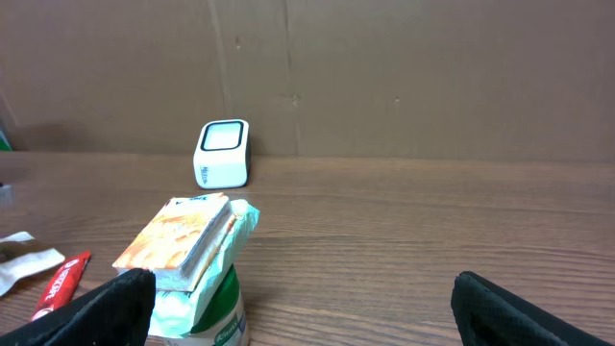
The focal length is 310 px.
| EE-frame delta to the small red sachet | 268 mm left; 186 mm down; 181 mm forward |
